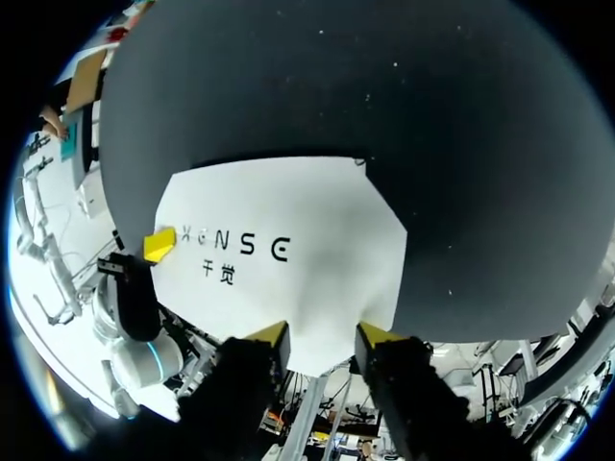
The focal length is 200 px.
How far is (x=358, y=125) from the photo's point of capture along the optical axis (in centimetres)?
13.4

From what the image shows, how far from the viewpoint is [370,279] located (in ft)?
0.40

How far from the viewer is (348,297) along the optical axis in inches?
4.91

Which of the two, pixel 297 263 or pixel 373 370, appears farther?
pixel 297 263

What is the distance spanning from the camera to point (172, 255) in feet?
0.56

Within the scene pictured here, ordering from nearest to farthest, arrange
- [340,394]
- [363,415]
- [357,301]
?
[357,301], [340,394], [363,415]

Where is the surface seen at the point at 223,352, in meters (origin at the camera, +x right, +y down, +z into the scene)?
(-0.038, 0.041, 0.063)

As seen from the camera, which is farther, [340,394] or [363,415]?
[363,415]

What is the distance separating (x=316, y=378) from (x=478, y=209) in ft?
3.42

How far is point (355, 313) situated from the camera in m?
0.12

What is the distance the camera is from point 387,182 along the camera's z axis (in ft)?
0.50

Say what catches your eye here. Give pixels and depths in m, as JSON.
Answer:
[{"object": "lid", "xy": [289, 231], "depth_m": 0.133}]

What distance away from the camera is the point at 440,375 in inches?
59.61

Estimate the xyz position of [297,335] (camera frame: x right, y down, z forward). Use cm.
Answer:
(-1.7, 6.4, 13.4)

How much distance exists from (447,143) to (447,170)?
22mm

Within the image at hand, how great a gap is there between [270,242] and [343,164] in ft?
0.24

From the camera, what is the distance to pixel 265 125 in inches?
6.01

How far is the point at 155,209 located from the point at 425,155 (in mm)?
396
